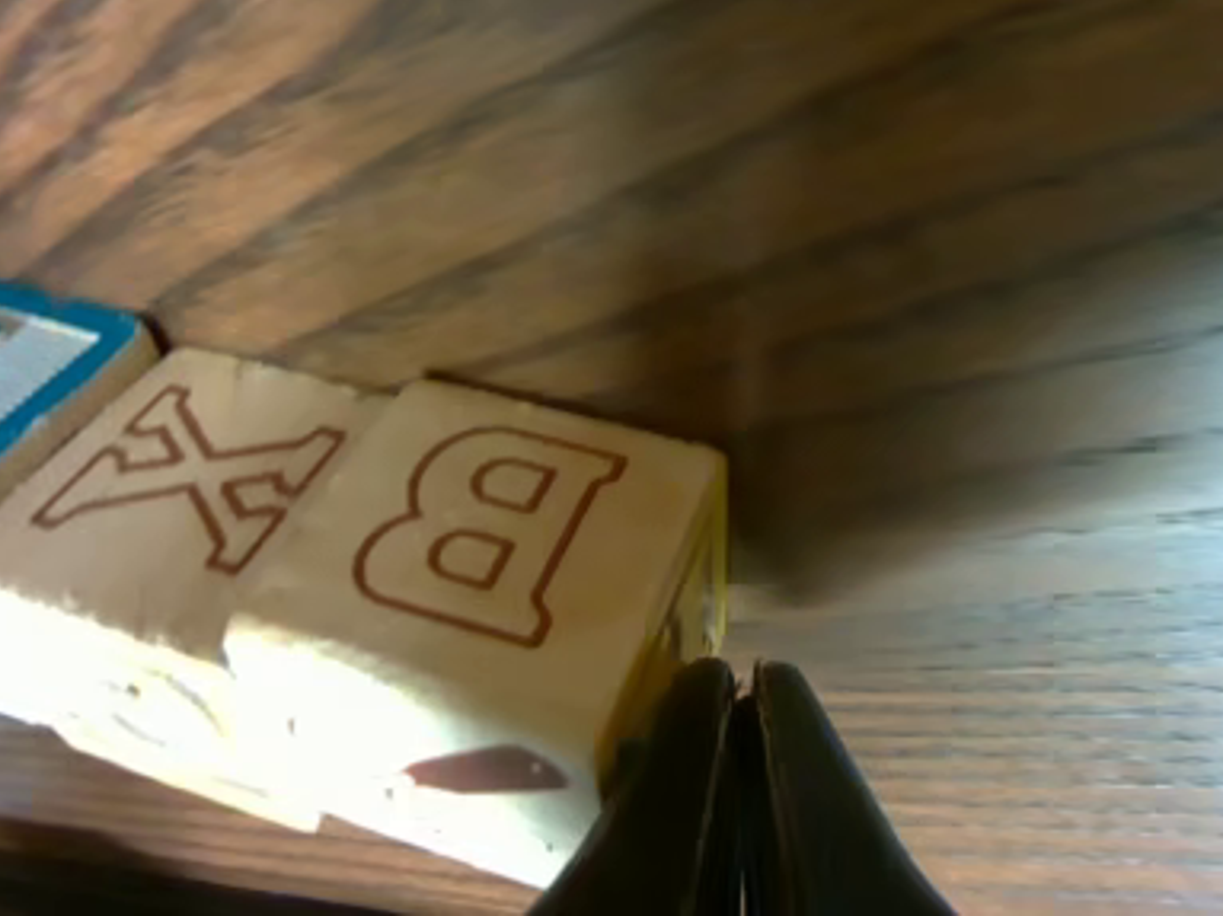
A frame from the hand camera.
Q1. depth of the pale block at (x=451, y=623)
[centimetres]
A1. 7.8

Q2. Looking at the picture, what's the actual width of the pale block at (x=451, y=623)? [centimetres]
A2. 3.2

